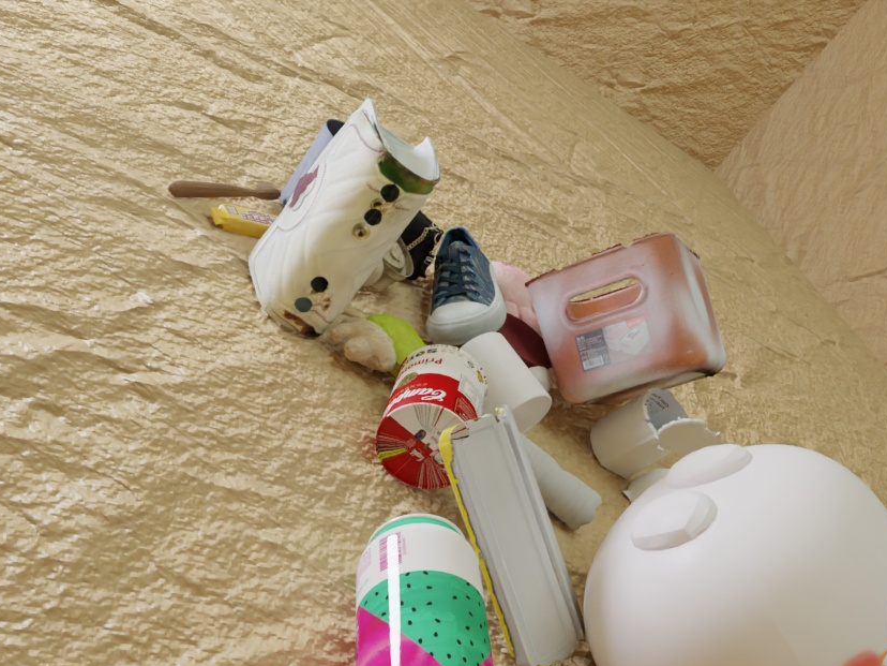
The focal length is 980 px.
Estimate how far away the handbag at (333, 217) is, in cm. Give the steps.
Endpoints: (391, 133), (283, 325)
Actual span ≈ 20.8 cm
Apparent span = √((391 - 283)² + (325 - 133)²) = 220 px
Depth = focal length · actual span / apparent span = 980 · 20.8 / 220 = 92.7 cm
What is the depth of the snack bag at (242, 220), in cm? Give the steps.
Endpoints: (210, 212), (268, 228)
Actual span ≈ 6.2 cm
Apparent span = √((268 - 210)² + (228 - 212)²) = 60 px
Depth = focal length · actual span / apparent span = 980 · 6.2 / 60 = 101.3 cm
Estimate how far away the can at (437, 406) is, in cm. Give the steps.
Endpoints: (461, 349), (398, 480)
Actual span ≈ 13.1 cm
Apparent span = √((461 - 398)² + (480 - 349)²) = 145 px
Depth = focal length · actual span / apparent span = 980 · 13.1 / 145 = 88.5 cm
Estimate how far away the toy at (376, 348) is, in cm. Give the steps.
Endpoints: (341, 321), (395, 375)
Actual span ≈ 7.5 cm
Apparent span = √((395 - 341)² + (375 - 321)²) = 76 px
Depth = focal length · actual span / apparent span = 980 · 7.5 / 76 = 96.7 cm
